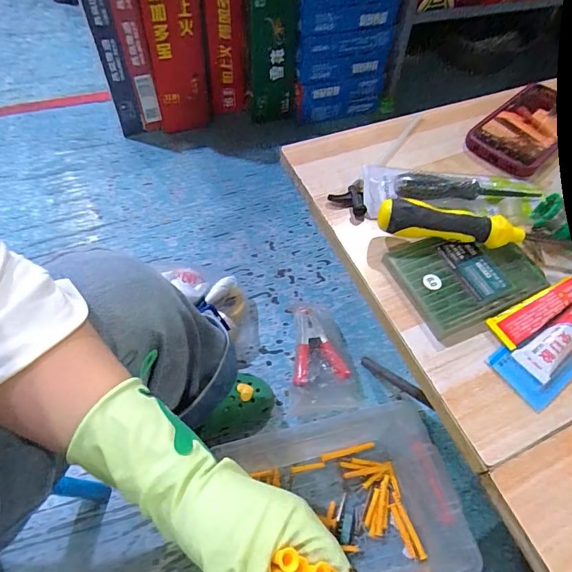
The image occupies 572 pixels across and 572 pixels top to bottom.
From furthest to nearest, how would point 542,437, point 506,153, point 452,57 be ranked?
point 452,57 > point 506,153 > point 542,437

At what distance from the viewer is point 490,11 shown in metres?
1.134

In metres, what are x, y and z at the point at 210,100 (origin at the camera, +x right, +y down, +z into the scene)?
(-0.207, -0.512, 1.126)

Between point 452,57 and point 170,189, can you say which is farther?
point 452,57

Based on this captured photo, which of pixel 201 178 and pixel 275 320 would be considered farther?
pixel 201 178

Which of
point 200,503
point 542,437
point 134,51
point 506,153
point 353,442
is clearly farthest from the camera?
point 134,51

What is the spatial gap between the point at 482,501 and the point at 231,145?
1.094m

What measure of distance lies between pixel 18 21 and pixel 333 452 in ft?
5.774

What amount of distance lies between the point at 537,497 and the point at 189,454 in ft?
0.741

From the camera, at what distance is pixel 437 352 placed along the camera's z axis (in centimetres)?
31.2

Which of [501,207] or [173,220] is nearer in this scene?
[501,207]

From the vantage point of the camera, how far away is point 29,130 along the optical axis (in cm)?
116.1

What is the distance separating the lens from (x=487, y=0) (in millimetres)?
1102

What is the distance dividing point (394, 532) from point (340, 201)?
0.555m

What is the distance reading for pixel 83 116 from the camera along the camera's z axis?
1.181 m

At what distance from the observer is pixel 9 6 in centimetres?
146.7

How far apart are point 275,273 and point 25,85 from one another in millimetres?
1046

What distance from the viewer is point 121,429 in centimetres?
24.5

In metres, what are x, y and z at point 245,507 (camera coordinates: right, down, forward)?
(-0.024, 0.130, 0.236)

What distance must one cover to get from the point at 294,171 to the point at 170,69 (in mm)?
808

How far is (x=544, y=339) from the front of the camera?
0.307 meters

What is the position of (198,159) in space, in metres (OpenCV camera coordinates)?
(-0.239, -0.345, 1.113)

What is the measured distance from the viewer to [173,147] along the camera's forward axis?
3.761 ft
